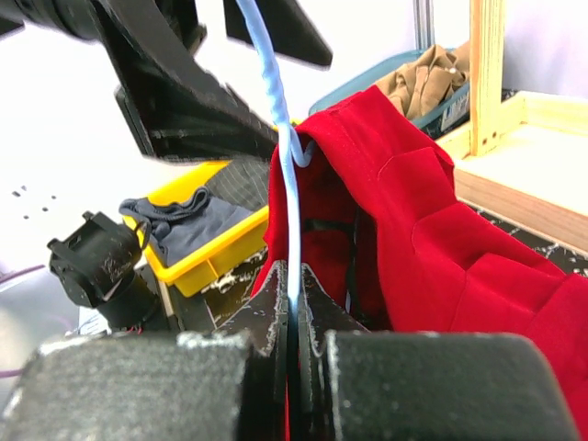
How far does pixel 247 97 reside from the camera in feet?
2.339

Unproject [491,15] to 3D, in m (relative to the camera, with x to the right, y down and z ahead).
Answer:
(0.239, -0.257, 0.437)

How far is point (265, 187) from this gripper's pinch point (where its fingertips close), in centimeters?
43.9

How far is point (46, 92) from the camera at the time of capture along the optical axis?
56.7cm

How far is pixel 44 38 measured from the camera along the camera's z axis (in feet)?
1.751

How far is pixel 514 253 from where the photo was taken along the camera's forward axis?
1.012ft

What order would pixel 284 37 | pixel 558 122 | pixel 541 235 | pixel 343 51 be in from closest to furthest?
pixel 284 37 < pixel 541 235 < pixel 558 122 < pixel 343 51

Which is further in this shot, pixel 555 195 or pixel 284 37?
pixel 555 195

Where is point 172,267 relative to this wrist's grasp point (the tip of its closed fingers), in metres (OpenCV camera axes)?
(-0.155, 0.035, 0.300)

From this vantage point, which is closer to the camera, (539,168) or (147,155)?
(147,155)

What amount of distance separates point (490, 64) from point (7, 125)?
0.724 meters

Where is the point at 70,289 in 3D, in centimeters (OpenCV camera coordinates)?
(-24.9, 7.2, 39.0)

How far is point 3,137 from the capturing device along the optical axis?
56.8 centimetres

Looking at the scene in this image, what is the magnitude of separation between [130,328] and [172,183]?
0.278 meters

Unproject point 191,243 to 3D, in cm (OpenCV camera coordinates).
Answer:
(-16.4, 3.0, 55.7)

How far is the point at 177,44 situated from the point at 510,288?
0.284m

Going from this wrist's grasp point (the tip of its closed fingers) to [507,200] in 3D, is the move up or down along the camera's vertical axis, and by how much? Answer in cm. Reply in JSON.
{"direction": "up", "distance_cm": 4.8}

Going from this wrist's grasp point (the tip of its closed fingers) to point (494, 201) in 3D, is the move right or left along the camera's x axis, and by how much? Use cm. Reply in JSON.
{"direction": "right", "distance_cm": 24.6}

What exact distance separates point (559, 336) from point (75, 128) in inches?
28.00

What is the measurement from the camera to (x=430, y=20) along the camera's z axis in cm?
79.4

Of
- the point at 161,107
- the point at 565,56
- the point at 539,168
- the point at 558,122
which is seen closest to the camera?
the point at 161,107

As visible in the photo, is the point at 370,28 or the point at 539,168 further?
the point at 370,28

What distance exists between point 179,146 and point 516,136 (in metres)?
0.565

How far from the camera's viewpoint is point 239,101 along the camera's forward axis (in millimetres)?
179

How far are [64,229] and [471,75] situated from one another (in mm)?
543

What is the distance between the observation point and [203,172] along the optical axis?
66.6cm

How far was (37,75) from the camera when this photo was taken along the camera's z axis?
55.2 cm
